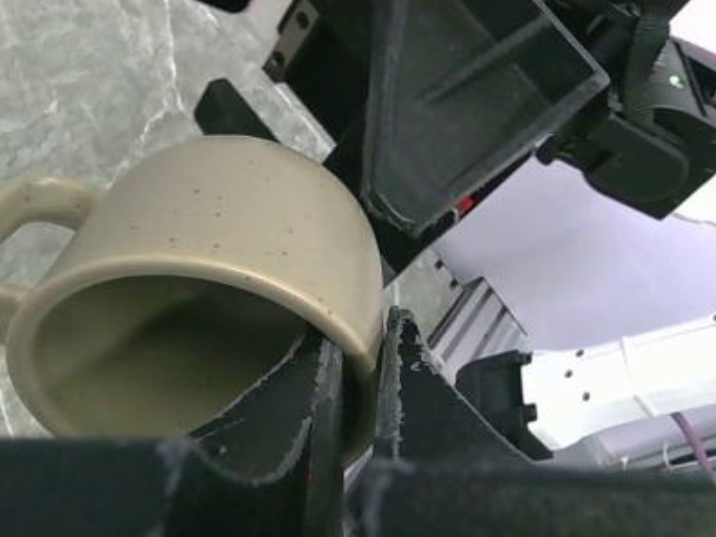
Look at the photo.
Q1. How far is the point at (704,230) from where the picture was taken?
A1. 72.6 centimeters.

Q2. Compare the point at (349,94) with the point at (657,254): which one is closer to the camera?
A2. The point at (349,94).

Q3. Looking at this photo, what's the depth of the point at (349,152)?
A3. 24.9 centimeters.

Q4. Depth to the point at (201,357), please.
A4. 16.5 centimeters.

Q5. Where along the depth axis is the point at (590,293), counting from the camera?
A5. 81.7 centimeters.

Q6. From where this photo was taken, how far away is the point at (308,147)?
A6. 75.0 centimeters.

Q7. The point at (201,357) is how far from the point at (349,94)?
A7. 12.8 centimeters.

